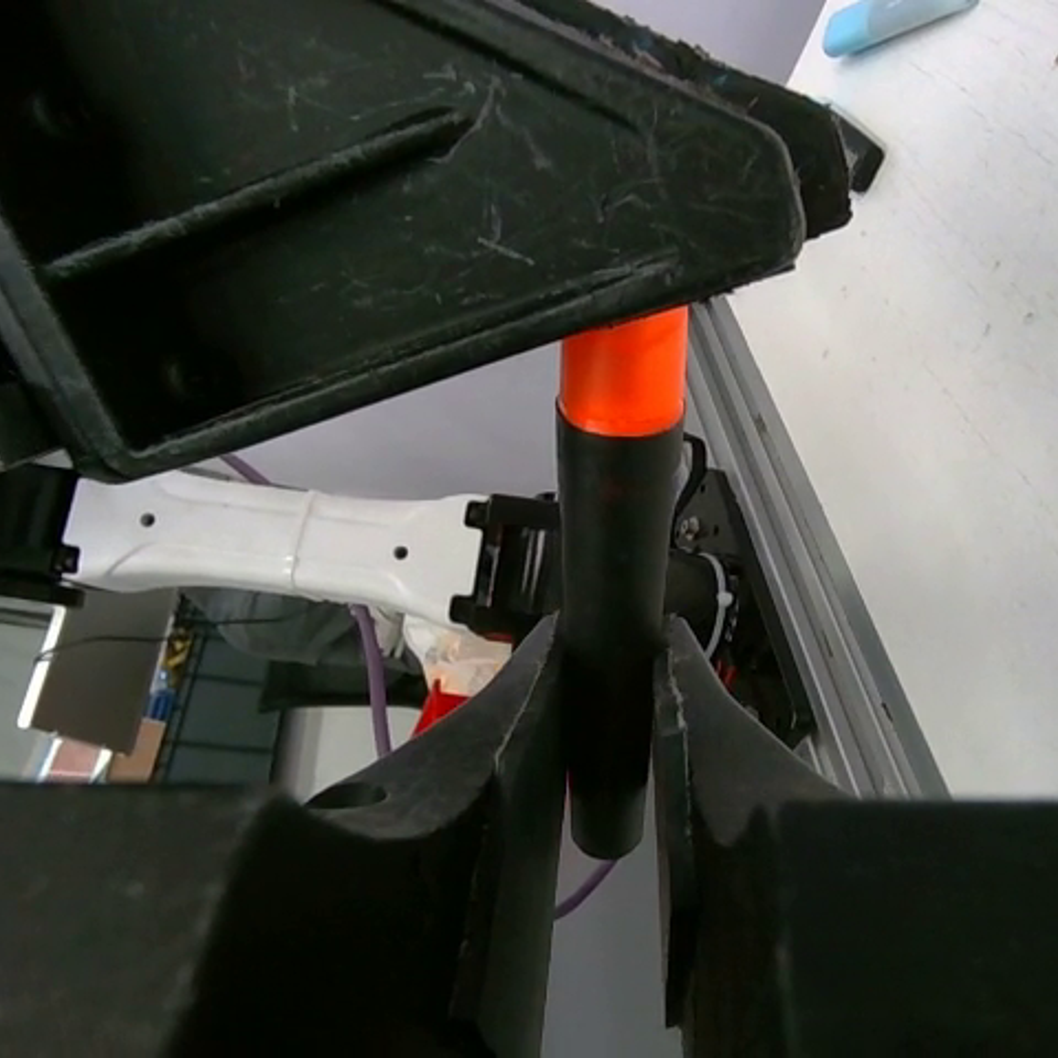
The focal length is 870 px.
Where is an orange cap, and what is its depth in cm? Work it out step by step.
Location: (620, 373)
Edge pixels: (563, 371), (684, 371)
Span in pixels = 684 − 563 = 121 px
Actual span ≈ 1.4 cm
Depth = focal length × actual span ÷ span in pixels = 870 × 1.4 ÷ 121 = 10.1 cm
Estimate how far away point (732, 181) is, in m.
0.08
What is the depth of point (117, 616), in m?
0.85
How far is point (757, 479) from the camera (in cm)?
50.5
